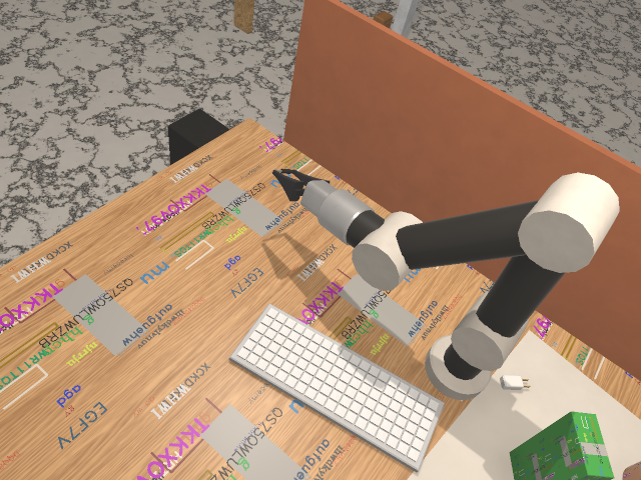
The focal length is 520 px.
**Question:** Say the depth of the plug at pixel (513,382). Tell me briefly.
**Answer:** Seen from the camera, the plug at pixel (513,382) lies at a depth of 0.942 meters.

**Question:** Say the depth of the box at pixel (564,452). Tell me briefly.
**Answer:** Seen from the camera, the box at pixel (564,452) lies at a depth of 0.730 meters.

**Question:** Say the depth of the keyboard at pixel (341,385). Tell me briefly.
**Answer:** Seen from the camera, the keyboard at pixel (341,385) lies at a depth of 0.881 meters.

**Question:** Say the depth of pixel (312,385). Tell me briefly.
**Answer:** Seen from the camera, pixel (312,385) lies at a depth of 0.873 meters.

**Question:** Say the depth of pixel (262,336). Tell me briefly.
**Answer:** Seen from the camera, pixel (262,336) lies at a depth of 0.916 meters.

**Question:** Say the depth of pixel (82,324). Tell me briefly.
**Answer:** Seen from the camera, pixel (82,324) lies at a depth of 0.888 meters.

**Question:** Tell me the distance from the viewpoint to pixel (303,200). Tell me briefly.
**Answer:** Pixel (303,200) is at a depth of 0.898 meters.

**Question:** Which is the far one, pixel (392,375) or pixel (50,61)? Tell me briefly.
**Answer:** Between pixel (392,375) and pixel (50,61), the object deeper in the scene is pixel (50,61).

